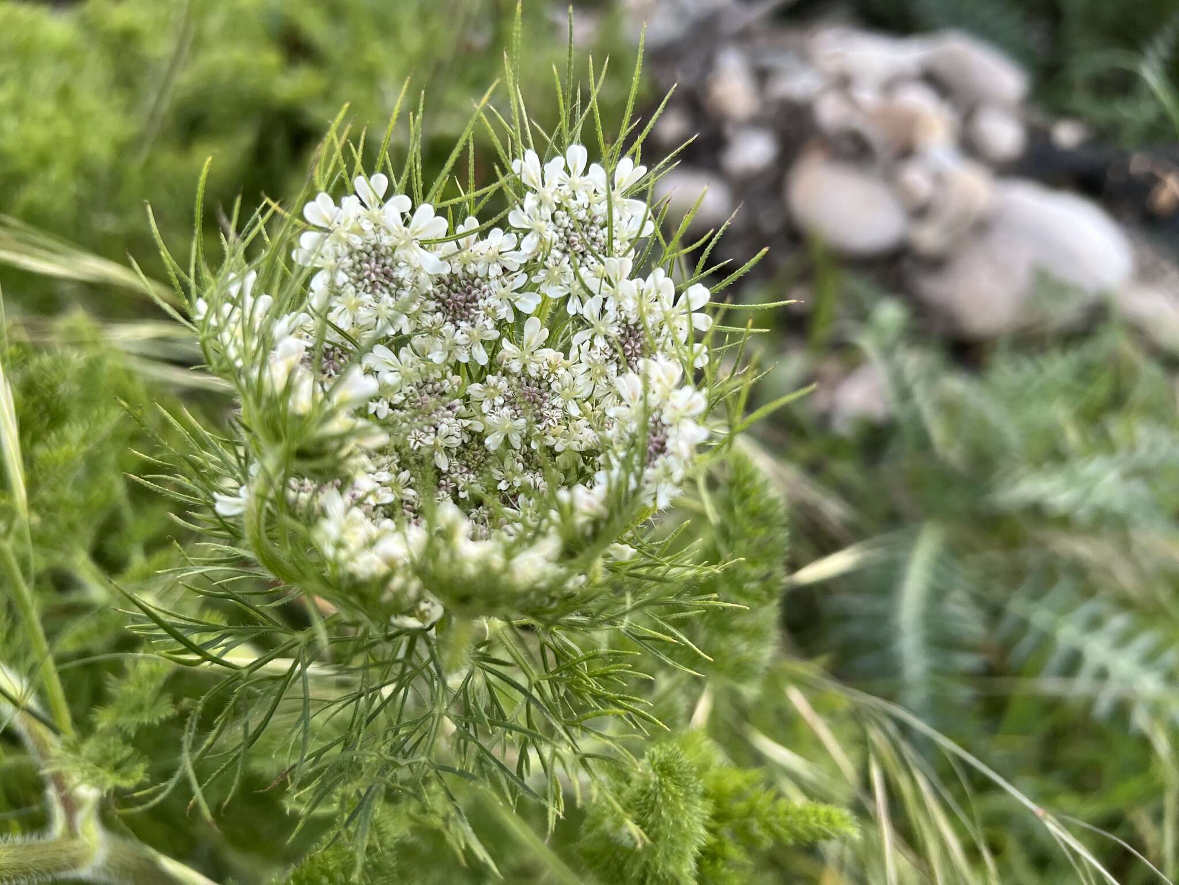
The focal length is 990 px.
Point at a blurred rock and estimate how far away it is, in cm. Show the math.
Pixel: (1021, 262)
Endpoints: (922, 300), (1120, 229)
Size in pixels = sqrt((1120 - 922)^2 + (300 - 229)^2) = 210 px
Actual size ≈ 9.0 cm
Distance = focal length * actual size / size in pixels = 990 * 9.0 / 210 = 42.4 cm
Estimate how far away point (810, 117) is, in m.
0.438
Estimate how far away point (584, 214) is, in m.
0.197
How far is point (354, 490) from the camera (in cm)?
18.6
